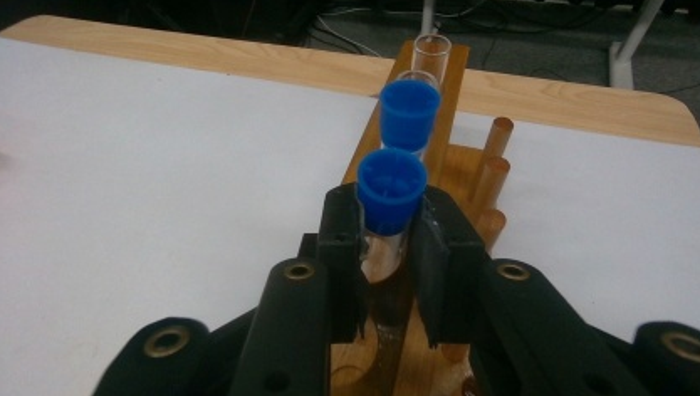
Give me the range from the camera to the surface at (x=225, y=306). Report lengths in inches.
Roughly 7.8 inches.

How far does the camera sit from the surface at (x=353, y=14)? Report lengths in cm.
The camera is 179.2 centimeters from the surface at (x=353, y=14).

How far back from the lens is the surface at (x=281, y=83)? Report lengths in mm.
Close to 334 millimeters.

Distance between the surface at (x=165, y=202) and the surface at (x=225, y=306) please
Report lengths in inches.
Somewhere around 3.8 inches.

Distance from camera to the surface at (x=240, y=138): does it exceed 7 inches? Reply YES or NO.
YES.

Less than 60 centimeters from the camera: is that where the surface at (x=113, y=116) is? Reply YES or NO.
YES.

